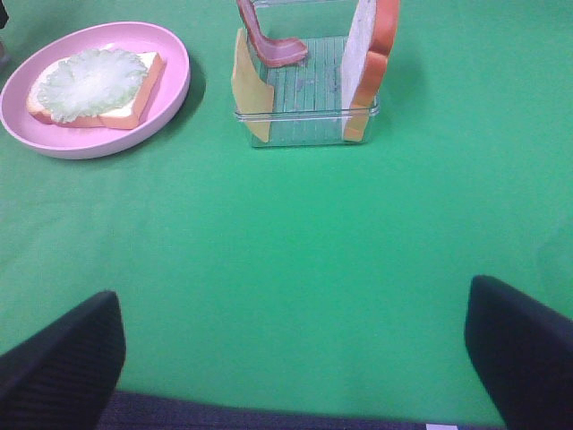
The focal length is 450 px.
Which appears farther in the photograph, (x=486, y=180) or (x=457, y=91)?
(x=457, y=91)

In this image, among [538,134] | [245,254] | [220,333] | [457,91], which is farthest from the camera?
[457,91]

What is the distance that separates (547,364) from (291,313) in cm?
26.7

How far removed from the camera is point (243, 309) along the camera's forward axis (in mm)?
350

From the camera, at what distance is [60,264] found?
38.9 cm

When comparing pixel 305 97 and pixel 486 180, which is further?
pixel 305 97

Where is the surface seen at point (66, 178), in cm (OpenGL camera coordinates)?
(-21.6, 2.0, -44.3)

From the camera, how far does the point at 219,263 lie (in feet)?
1.227

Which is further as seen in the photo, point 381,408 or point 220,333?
point 220,333

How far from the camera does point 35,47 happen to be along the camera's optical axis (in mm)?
574

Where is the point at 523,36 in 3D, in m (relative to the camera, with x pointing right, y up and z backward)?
(0.259, 0.178, -0.494)

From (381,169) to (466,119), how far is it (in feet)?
0.335

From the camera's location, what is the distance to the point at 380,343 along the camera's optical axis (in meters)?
0.325

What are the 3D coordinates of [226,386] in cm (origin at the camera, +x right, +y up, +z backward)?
(-4.3, -13.3, -32.0)

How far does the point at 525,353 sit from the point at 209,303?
28.8 cm

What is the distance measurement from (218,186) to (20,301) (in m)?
0.189

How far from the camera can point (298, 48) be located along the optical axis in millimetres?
509

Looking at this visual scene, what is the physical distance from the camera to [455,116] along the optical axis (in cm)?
44.0

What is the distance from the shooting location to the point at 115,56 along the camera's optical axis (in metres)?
0.502

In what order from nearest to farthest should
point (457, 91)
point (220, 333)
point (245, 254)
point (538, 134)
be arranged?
point (220, 333)
point (245, 254)
point (538, 134)
point (457, 91)

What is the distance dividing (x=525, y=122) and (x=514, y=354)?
38.7cm

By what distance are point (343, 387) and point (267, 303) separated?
8.3cm

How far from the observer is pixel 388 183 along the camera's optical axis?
0.403 m
